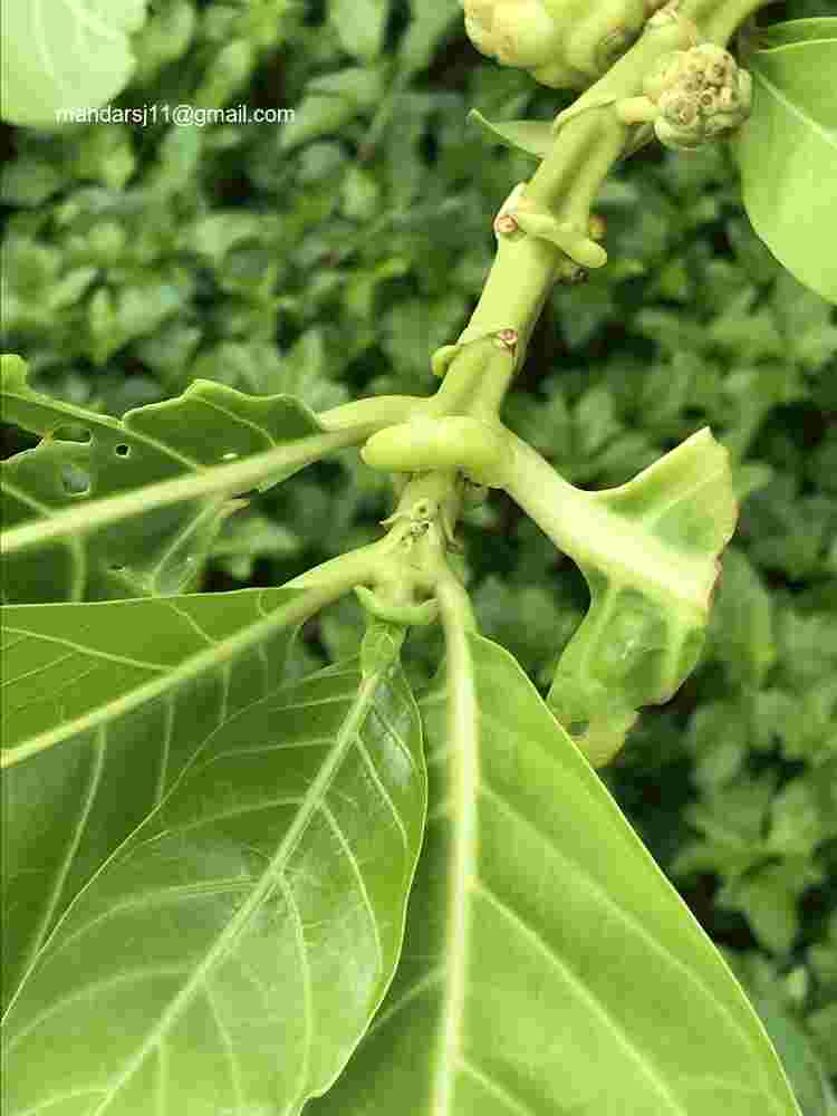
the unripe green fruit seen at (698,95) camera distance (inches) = 15.0
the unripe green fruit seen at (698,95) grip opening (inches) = 0.7
